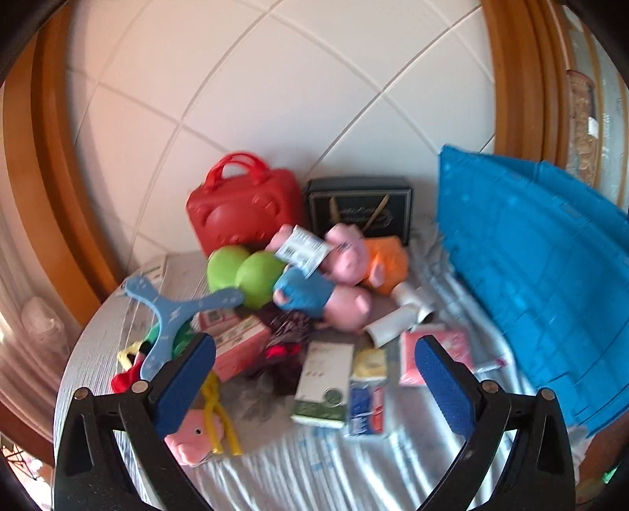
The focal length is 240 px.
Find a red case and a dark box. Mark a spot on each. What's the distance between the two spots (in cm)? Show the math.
Red case: pixel (244, 208), depth: about 52.9 cm
Dark box: pixel (360, 208), depth: about 59.7 cm
Gap in the image plane: about 27.8 cm
Depth gap = 59.7 - 52.9 = 6.8 cm
Distance = sqrt(gap in the image plane^2 + depth gap^2) = sqrt(27.8^2 + 6.8^2) = 28.6 cm
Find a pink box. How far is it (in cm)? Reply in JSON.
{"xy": [240, 346], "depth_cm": 36.5}
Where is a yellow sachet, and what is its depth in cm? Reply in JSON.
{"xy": [370, 362], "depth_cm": 36.1}
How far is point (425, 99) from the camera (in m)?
0.561
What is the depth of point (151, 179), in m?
0.605
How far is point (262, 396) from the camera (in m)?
0.353
